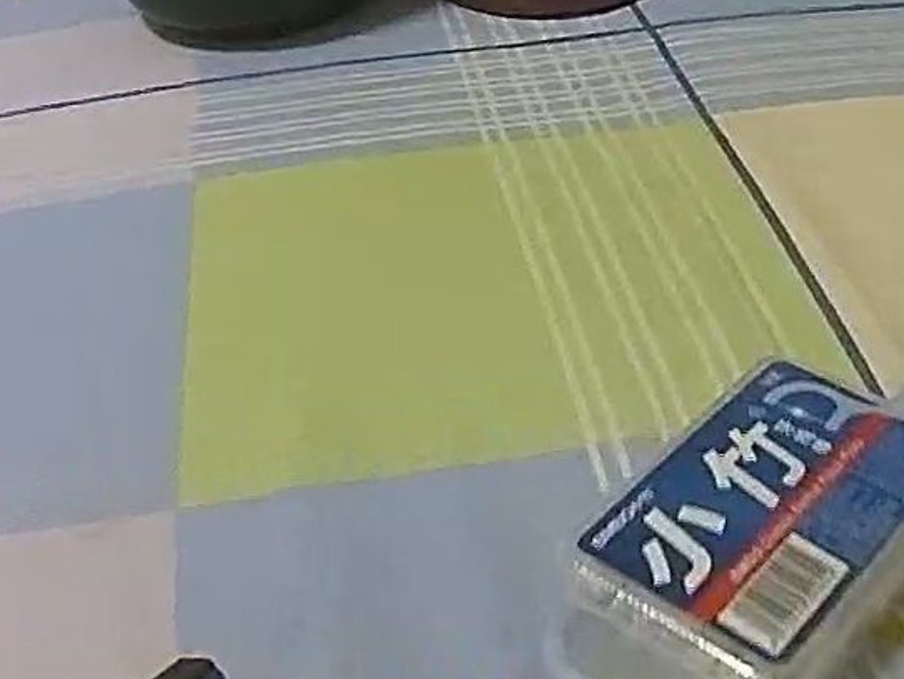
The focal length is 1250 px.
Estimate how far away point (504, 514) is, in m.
0.277
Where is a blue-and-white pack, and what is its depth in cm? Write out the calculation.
Location: (736, 576)
Endpoints: (649, 470), (865, 626)
Size in pixels = √((865 - 649)² + (626 - 470)²) = 266 px
Physical size ≈ 5.2 cm
Depth = focal length · physical size / size in pixels = 1250 · 5.2 / 266 = 24.4 cm
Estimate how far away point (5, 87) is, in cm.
43.7
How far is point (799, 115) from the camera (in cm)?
40.9
